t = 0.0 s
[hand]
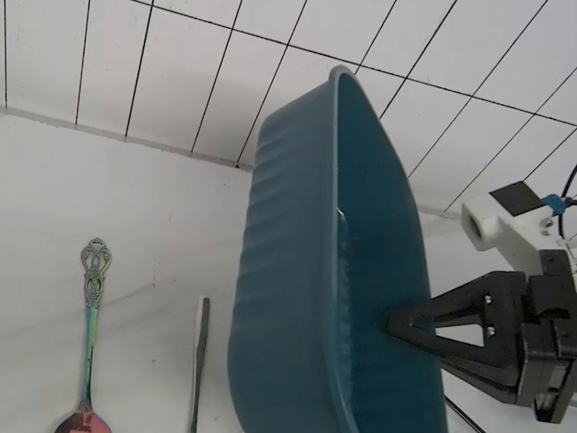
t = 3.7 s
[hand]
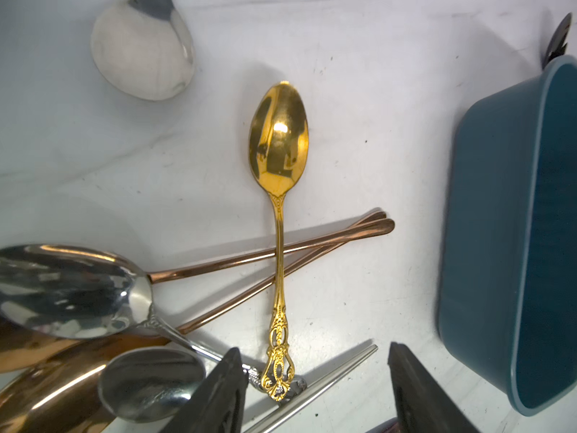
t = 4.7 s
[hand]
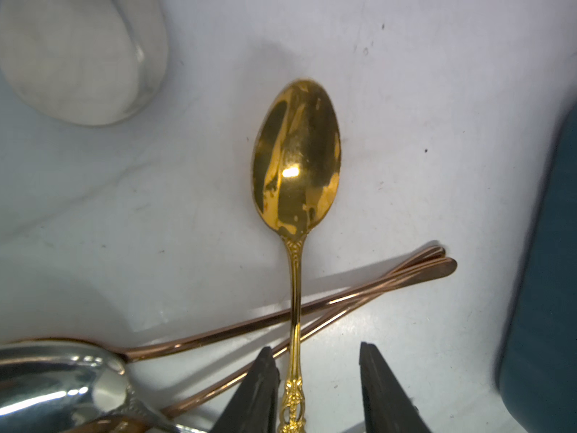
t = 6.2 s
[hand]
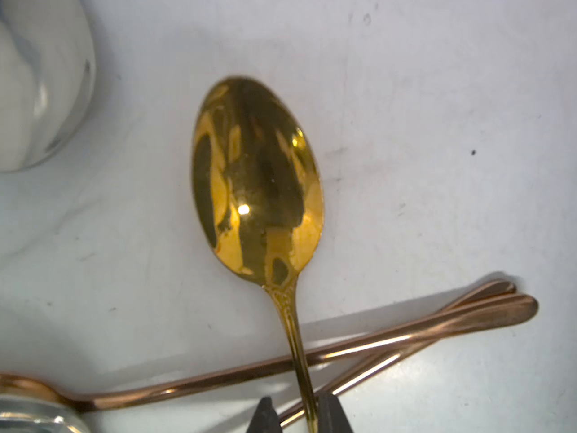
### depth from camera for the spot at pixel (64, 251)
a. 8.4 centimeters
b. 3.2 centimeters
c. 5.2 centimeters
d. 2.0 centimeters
a

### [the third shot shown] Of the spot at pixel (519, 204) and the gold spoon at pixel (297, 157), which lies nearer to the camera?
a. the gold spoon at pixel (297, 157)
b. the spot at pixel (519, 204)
a

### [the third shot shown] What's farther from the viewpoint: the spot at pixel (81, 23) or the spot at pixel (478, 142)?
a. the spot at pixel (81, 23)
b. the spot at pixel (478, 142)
b

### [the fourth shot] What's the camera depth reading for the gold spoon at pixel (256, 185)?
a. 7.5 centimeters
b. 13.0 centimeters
a

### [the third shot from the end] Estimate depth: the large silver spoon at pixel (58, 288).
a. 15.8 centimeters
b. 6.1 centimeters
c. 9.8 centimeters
c

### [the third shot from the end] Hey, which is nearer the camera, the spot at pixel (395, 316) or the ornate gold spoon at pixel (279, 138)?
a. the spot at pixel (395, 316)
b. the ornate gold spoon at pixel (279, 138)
b

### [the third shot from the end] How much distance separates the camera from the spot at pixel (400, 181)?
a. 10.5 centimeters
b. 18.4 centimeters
b

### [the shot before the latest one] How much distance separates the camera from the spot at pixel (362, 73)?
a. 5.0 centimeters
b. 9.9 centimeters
b

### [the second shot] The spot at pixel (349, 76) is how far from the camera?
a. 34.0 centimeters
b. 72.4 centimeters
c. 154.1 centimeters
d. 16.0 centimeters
d

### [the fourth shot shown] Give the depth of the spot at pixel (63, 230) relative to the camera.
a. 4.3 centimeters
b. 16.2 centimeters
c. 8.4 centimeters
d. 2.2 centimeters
c

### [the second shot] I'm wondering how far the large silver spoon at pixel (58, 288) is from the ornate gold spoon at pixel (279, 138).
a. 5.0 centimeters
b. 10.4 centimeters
b

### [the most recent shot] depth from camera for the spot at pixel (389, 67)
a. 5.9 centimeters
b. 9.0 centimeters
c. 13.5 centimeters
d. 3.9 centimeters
b

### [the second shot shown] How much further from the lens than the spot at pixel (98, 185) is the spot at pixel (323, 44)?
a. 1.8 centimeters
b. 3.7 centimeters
b

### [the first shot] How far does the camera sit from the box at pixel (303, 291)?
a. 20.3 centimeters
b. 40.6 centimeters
a

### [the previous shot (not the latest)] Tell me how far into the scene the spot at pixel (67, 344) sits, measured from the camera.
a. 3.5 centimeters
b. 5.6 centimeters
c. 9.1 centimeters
c

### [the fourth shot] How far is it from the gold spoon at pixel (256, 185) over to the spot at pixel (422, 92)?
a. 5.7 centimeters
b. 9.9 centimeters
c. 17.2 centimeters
a

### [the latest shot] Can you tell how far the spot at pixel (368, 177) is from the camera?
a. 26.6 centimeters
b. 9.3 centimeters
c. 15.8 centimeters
b

